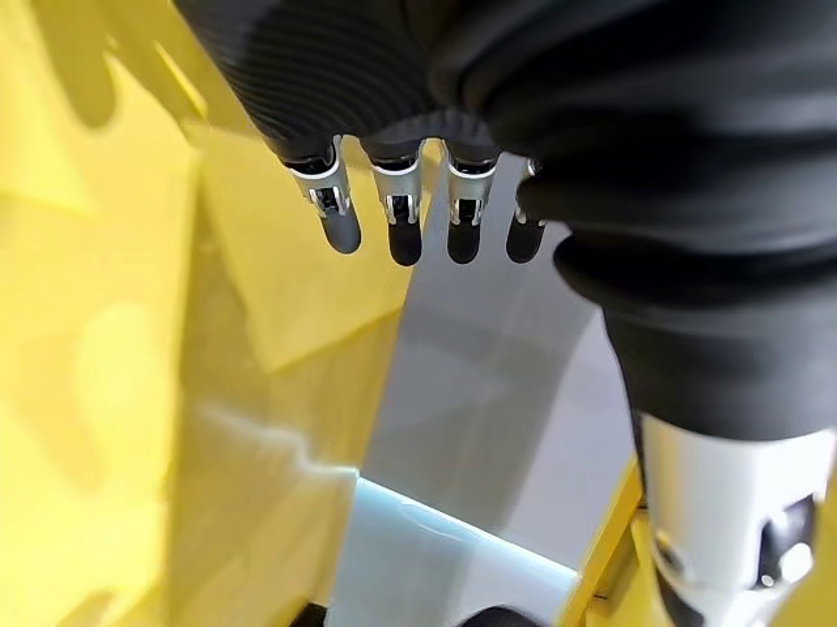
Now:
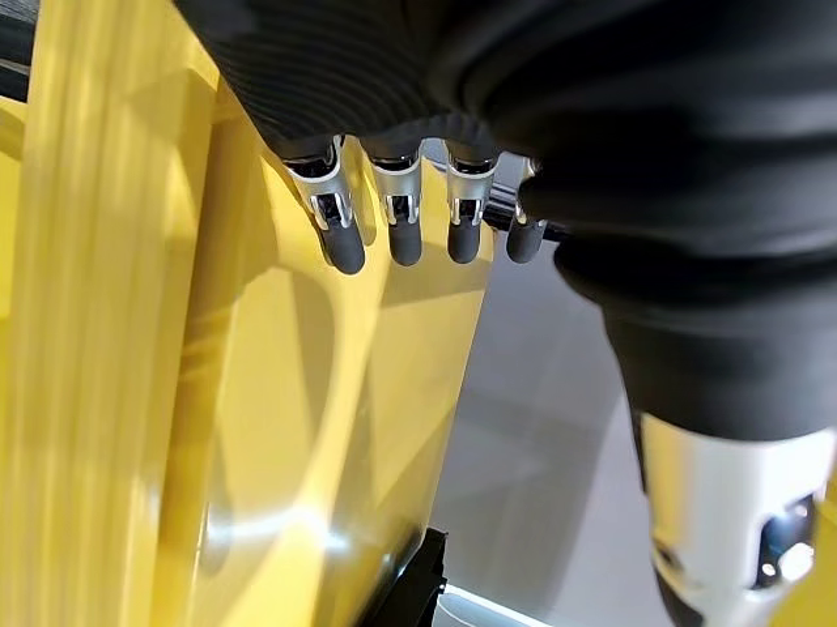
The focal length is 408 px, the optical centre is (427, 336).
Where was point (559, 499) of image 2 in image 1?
[518, 424]
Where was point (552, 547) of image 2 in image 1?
[509, 469]
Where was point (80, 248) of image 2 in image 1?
out of view
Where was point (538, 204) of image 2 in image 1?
on the gripper
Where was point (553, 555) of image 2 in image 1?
[510, 477]
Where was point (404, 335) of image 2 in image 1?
[273, 191]
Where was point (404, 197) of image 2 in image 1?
on the gripper
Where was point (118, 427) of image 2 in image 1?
out of view
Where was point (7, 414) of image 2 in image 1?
out of view
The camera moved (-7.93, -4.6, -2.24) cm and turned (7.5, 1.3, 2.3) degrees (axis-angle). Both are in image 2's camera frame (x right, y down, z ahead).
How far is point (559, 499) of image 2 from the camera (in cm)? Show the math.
Same point in image 1: (518, 424)
Lens distortion: small
Without the rotation = (518, 424) rotated by (-7.5, -1.3, -2.3) degrees = (516, 478)
Shift in x = 516 − 559 = -43 px
Pixels from centre = 516 − 427 = 89 px
Depth = (focal length × move right − pixels from centre × move ahead) / shift = (408 × (-7.93) − 89 × (-2.24)) / (-43) = (-3235.44 − (-199.36)) / (-43) = -3036.08 / (-43) = 70.6 cm
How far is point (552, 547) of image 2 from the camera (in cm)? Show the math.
Same point in image 1: (509, 469)
Lens distortion: small
Without the rotation = (509, 469) rotated by (-7.5, -1.3, -2.3) degrees = (510, 527)
Shift in x = 510 − 552 = -42 px
Pixels from centre = 510 − 427 = 83 px
Depth = (focal length × move right − pixels from centre × move ahead) / shift = (408 × (-7.93) − 83 × (-2.24)) / (-42) = (-3235.44 − (-185.92)) / (-42) = -3049.52 / (-42) = 72.6 cm
